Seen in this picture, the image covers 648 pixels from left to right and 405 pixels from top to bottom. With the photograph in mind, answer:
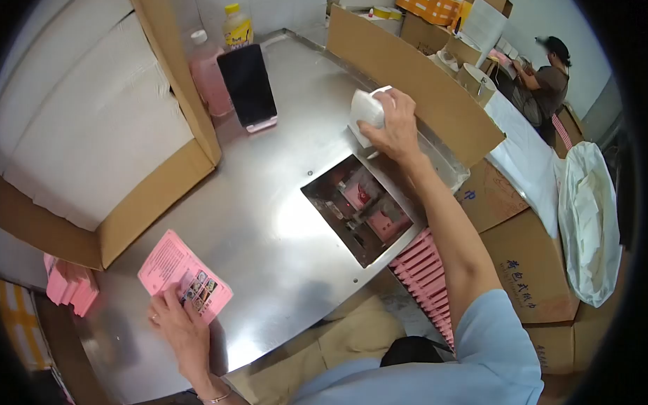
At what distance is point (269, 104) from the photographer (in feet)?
1.30

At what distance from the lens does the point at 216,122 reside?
416mm

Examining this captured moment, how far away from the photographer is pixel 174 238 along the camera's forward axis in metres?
0.31

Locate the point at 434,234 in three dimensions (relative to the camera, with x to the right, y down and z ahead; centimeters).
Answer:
(18.5, 5.3, 32.3)

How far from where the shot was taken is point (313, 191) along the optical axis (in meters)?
0.45

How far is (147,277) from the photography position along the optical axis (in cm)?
27.1

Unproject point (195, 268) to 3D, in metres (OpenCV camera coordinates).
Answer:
(-0.210, 0.111, 0.298)

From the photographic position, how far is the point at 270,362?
0.39m

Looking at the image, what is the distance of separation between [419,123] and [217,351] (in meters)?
0.60

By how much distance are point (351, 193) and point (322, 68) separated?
0.33 m

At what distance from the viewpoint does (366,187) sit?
491 mm

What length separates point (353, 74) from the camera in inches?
18.75

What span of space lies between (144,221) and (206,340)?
0.862 ft

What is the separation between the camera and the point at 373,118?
1.145 ft

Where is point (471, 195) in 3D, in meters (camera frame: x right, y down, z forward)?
(0.419, -0.017, 0.503)
